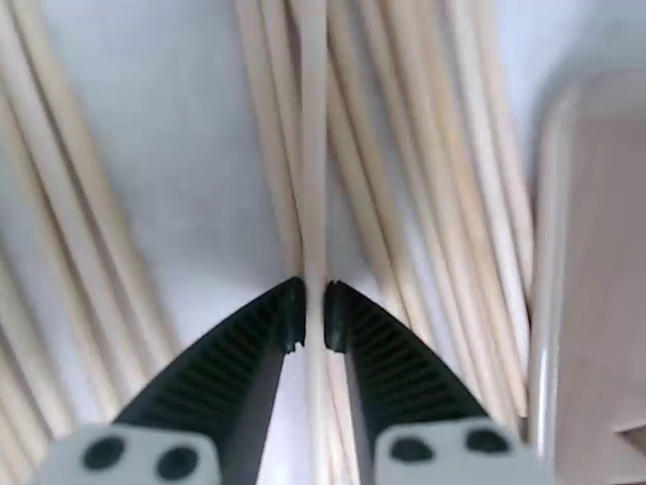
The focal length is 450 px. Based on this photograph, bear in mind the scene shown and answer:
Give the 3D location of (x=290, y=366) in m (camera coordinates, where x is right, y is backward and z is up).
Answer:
(-0.014, -0.149, -0.040)

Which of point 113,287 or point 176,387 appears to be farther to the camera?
point 113,287

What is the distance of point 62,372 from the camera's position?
137 mm

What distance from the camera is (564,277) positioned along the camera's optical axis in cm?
15.7

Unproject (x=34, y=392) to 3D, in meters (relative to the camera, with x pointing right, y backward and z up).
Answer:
(-0.088, -0.134, -0.044)

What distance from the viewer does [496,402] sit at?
0.17 m

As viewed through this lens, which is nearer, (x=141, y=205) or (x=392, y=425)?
(x=392, y=425)

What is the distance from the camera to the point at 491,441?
8.0 centimetres

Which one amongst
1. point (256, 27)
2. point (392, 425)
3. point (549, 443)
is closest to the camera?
point (392, 425)

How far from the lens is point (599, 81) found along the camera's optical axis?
142 mm

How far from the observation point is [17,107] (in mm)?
115

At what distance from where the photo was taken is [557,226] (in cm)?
15.1

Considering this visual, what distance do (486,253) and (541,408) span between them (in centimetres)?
6.6

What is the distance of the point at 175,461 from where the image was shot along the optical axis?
7.5 centimetres

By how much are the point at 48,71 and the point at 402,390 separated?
116 mm

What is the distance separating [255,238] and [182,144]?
0.112 ft

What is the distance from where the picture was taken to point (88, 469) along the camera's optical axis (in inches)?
2.77

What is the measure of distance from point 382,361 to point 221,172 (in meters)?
0.07

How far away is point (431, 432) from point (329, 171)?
3.21 inches

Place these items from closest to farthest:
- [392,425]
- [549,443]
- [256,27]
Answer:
[392,425], [256,27], [549,443]

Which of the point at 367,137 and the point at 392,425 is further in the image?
the point at 367,137

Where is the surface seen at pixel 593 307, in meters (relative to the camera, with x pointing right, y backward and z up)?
(0.092, -0.162, -0.023)
